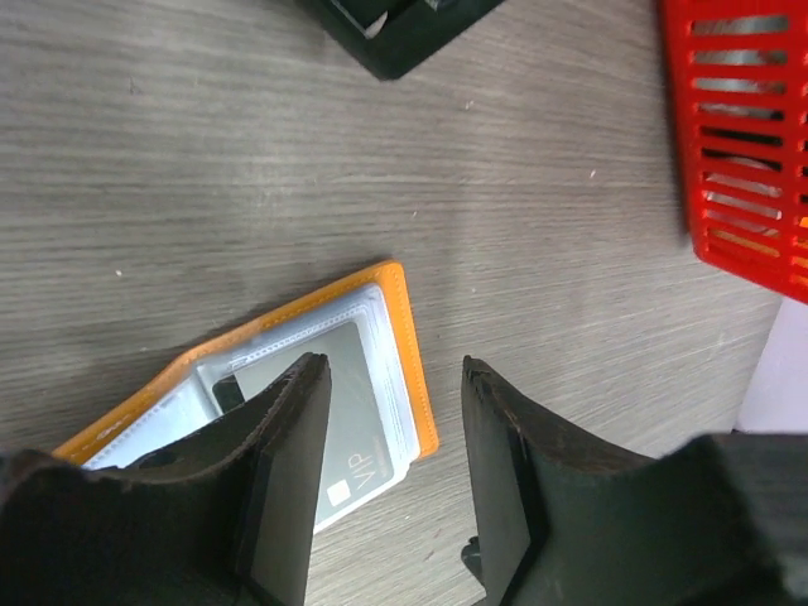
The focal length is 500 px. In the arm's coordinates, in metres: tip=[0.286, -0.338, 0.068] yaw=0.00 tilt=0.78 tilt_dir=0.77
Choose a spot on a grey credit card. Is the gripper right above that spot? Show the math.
Grey credit card: at (357, 466)
Spot straight below the gripper: (332, 325)
Offset right in the picture ≈ 0.008 m
Offset up in the picture ≈ -0.066 m
Picture right, in the arm's axes = (cos(yaw), sin(yaw)) = (cos(0.00), sin(0.00)) = (1.000, 0.000)
Picture up, in the arm's axes = (-sin(yaw), cos(yaw)) = (0.000, 1.000)
Move = offset right * picture right + offset up * picture up = 0.008 * (1.000, 0.000) + (-0.066) * (0.000, 1.000) = (0.008, -0.066) m
Goal = tip + move = (0.286, -0.338) + (0.008, -0.066) = (0.294, -0.404) m
Distance to move = sqrt(0.008^2 + (-0.066)^2) = 0.066 m
Lined up (within 0.02 m)? 0.066 >= 0.02, so no
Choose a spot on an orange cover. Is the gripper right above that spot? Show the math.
Orange cover: at (80, 448)
Spot straight below the gripper: (332, 325)
Offset right in the picture ≈ -0.083 m
Offset up in the picture ≈ -0.023 m
Picture right, in the arm's axes = (cos(yaw), sin(yaw)) = (cos(0.00), sin(0.00)) = (1.000, 0.000)
Picture up, in the arm's axes = (-sin(yaw), cos(yaw)) = (0.000, 1.000)
Move = offset right * picture right + offset up * picture up = -0.083 * (1.000, 0.000) + (-0.023) * (0.000, 1.000) = (-0.083, -0.023) m
Goal = tip + move = (0.286, -0.338) + (-0.083, -0.023) = (0.203, -0.361) m
Distance to move = sqrt((-0.083)^2 + (-0.023)^2) = 0.086 m
Lined up (within 0.02 m)? 0.086 >= 0.02, so no
